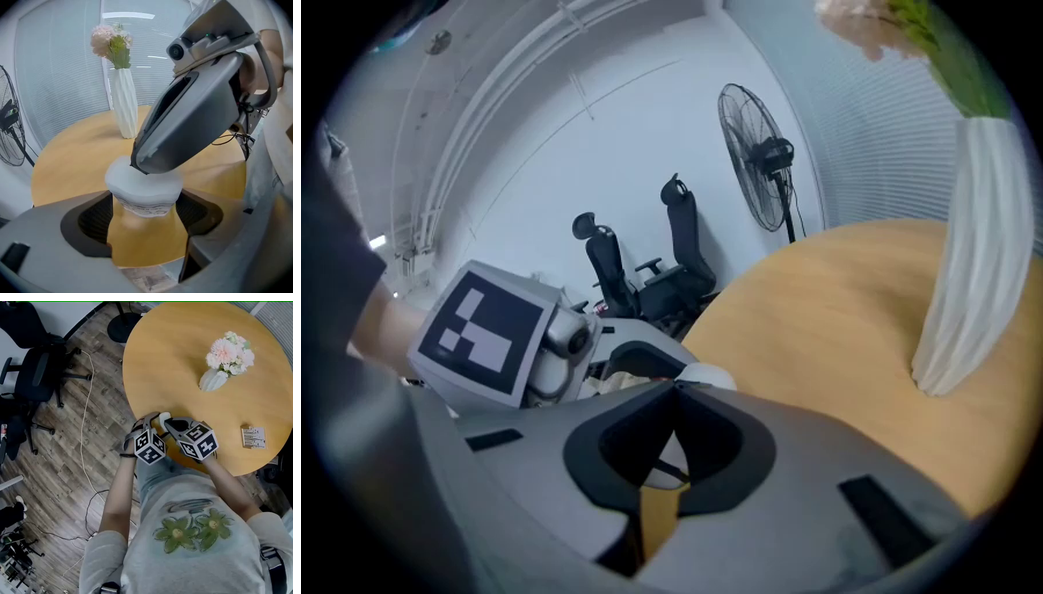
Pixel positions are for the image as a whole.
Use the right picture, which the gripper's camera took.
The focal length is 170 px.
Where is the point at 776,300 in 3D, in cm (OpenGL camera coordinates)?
(17.5, -1.4, -27.4)

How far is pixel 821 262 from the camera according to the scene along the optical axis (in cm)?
29.8

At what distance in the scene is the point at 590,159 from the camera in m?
1.22

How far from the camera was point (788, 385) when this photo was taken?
0.15 m

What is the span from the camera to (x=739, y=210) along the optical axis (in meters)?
1.29

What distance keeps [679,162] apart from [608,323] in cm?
147.7

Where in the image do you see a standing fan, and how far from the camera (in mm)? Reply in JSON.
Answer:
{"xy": [758, 157], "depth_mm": 684}

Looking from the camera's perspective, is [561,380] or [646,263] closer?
[561,380]

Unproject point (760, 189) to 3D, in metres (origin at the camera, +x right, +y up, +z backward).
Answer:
(0.508, 0.597, -0.873)

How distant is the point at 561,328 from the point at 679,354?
0.10 meters

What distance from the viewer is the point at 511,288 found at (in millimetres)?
77

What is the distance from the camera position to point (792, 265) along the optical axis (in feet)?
1.11

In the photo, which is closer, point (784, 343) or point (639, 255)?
point (784, 343)

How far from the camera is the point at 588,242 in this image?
1.02m

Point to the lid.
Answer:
(709, 375)

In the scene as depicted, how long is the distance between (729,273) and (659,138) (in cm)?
129.6

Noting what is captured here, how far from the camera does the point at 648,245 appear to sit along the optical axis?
1.53 meters

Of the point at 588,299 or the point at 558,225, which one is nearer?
the point at 558,225

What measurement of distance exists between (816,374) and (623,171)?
1657mm
